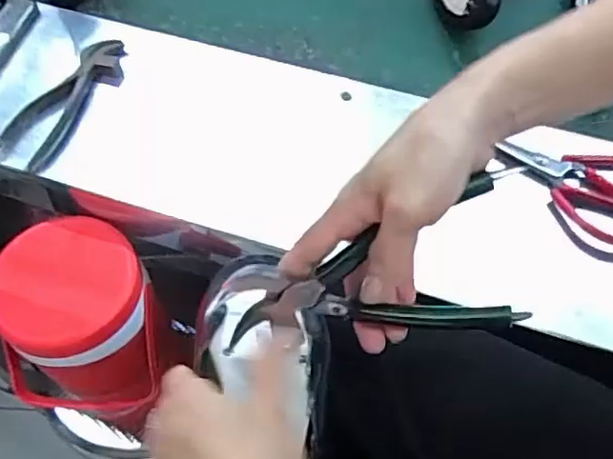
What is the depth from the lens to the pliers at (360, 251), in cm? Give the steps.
Edge pixels: (228, 343), (530, 316)
True size parallel to the image plane ≈ 18.0 cm
Size in the image = √((530 - 228)² + (343 - 316)²) = 303 px
Focal length ≈ 610 px
Distance = focal length · true size / size in the image = 610 · 18.0 / 303 = 36.2 cm
